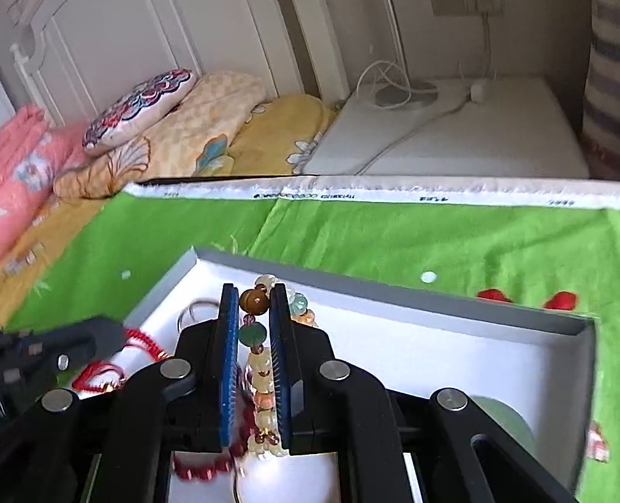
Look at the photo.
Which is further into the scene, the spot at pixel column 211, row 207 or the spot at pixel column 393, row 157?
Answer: The spot at pixel column 393, row 157
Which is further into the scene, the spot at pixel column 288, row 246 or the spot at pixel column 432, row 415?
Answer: The spot at pixel column 288, row 246
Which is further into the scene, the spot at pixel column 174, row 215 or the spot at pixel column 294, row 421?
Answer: The spot at pixel column 174, row 215
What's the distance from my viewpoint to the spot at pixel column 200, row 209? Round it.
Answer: 0.39 metres
